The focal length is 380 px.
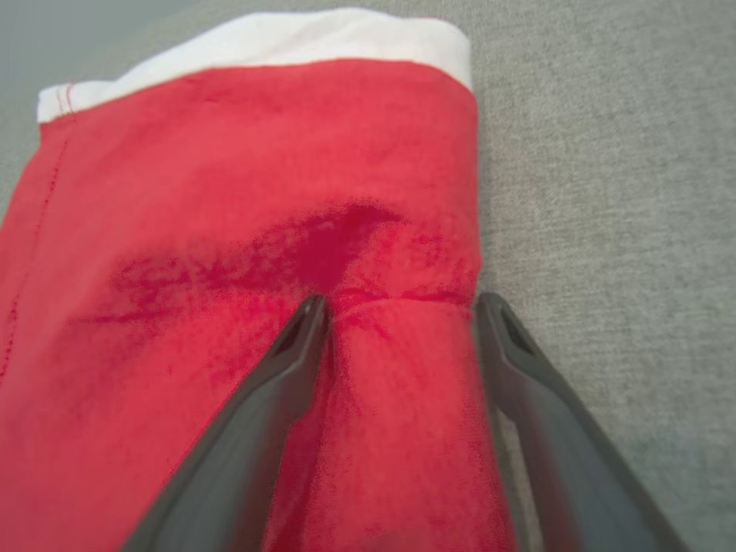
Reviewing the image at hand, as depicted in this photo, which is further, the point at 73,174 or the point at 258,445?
the point at 73,174

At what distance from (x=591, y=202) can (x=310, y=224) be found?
0.238ft

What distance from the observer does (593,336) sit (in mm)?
84

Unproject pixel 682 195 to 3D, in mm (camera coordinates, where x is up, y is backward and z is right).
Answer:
(20, -88, 78)

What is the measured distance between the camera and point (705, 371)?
74mm

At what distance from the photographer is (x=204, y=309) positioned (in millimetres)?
102

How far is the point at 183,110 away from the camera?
0.364 ft

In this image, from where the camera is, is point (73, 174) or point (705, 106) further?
point (73, 174)

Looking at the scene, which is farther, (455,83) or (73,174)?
(73,174)

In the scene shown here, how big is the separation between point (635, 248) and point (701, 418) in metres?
0.039

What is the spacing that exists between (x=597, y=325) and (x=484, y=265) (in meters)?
0.030

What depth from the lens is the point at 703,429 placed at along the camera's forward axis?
7.1cm

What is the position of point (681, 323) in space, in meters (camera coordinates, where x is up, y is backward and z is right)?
(-0.011, -0.079, 0.069)

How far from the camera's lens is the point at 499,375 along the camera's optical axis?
3.18 inches

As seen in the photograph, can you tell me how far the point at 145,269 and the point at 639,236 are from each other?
0.404 feet

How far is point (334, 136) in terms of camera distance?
96mm

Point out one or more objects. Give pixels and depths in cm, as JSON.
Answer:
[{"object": "garment", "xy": [243, 191], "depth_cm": 9.6}]

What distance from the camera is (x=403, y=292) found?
9.2 cm
